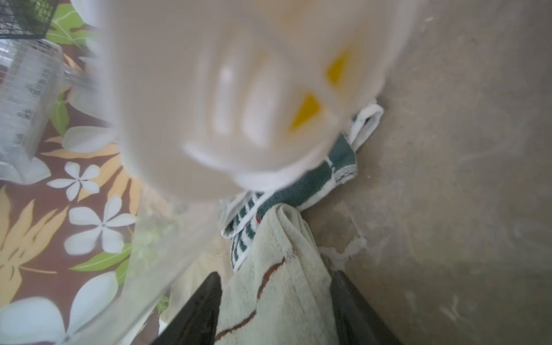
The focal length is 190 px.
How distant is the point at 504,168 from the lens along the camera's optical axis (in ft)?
0.238

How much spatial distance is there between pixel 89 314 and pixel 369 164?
2.242 feet

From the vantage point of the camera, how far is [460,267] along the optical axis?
3.06 inches

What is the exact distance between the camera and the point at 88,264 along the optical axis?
47.9 centimetres

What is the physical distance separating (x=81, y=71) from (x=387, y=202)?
797 millimetres

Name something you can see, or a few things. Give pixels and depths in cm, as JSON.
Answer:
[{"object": "pale green towel", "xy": [277, 244], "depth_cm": 12.1}]

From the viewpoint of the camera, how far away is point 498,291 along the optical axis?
69 millimetres

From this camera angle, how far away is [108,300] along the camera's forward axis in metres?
0.485

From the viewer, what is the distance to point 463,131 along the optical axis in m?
0.084

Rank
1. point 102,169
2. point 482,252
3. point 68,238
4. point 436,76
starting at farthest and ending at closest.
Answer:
point 102,169, point 68,238, point 436,76, point 482,252

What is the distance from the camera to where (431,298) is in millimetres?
83

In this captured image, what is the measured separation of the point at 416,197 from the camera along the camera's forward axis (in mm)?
94

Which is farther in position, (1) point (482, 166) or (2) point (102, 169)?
(2) point (102, 169)

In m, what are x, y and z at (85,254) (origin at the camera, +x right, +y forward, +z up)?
(-0.471, 0.480, -0.192)

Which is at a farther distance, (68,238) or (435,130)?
(68,238)

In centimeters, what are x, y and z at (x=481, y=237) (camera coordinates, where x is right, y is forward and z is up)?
(7.9, 7.4, -2.3)

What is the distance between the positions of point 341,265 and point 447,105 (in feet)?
0.315
